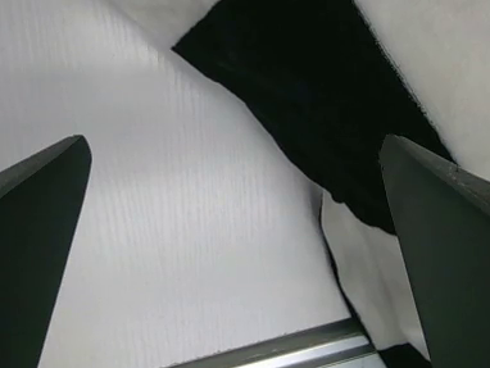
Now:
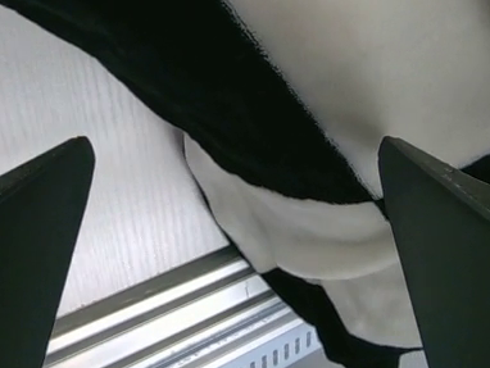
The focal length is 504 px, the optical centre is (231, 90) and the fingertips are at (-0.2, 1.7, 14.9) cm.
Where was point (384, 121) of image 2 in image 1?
out of view
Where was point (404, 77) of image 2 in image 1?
out of view
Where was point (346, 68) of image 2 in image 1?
[485, 125]
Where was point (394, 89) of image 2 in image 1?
out of view
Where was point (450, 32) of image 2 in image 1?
out of view
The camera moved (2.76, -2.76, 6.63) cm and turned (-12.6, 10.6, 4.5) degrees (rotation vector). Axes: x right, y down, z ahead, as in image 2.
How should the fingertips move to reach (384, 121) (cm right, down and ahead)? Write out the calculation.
Same point in image 1: out of view, so can't triangulate
Estimated depth ≈ 15.0 cm
Right of the camera = (x − centre x) × depth / focal length = (384 − 231) × 15.0 / 504 = 4.6 cm
Down from the camera = (y − centre y) × depth / focal length = (121 − 90) × 15.0 / 504 = 0.9 cm
From the fingertips = (right, down, depth) − fingertips = (4.6, 0.9, 15.0) − (-0.2, 1.7, 14.9) = (4.8, -0.8, 0.1) cm
Between the fingers? maybe
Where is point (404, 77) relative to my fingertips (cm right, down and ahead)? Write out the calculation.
Same point in image 1: out of view, so can't triangulate
Estimated depth ≈ 14.3 cm
Right of the camera = (x − centre x) × depth / focal length = (404 − 231) × 14.3 / 504 = 4.9 cm
Down from the camera = (y − centre y) × depth / focal length = (77 − 90) × 14.3 / 504 = -0.4 cm
From the fingertips = (right, down, depth) − fingertips = (4.9, -0.4, 14.3) − (-0.2, 1.7, 14.9) = (5.1, -2.1, -0.6) cm
Between the fingers? no
